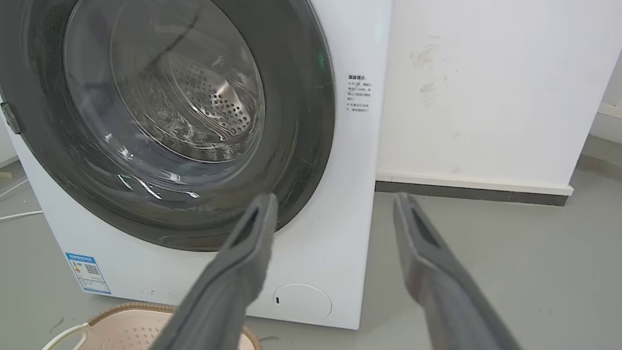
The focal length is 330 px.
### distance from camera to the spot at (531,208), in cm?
~106.8 cm

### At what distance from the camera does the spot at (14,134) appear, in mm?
~545 mm

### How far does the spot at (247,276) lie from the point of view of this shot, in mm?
~87 mm

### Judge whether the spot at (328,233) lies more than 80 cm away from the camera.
no

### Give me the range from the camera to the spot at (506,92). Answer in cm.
~94.6 cm

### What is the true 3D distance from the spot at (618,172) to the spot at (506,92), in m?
~0.822 m

